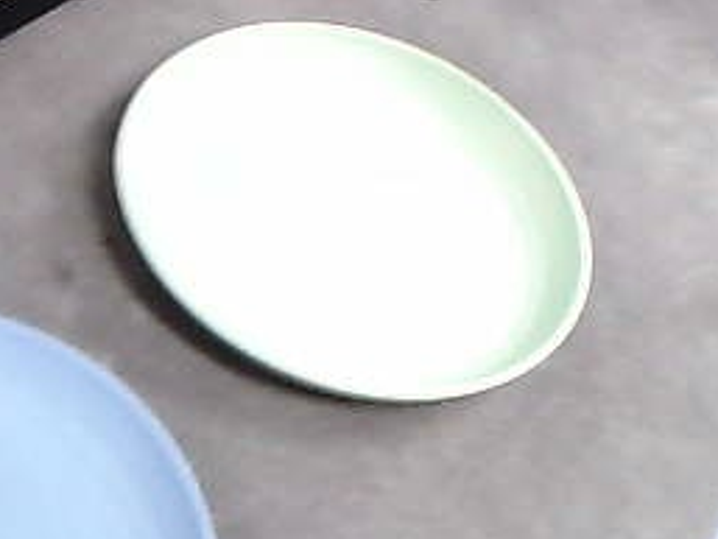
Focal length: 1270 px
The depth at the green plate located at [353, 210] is 53.8cm.
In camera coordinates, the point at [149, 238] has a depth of 47.8cm.
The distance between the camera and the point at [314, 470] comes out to 45.3cm.
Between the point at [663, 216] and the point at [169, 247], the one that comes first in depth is the point at [169, 247].
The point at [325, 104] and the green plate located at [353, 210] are 6.4cm apart.
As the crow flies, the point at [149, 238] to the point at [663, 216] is 25.3cm.
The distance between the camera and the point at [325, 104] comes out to 57.7cm.
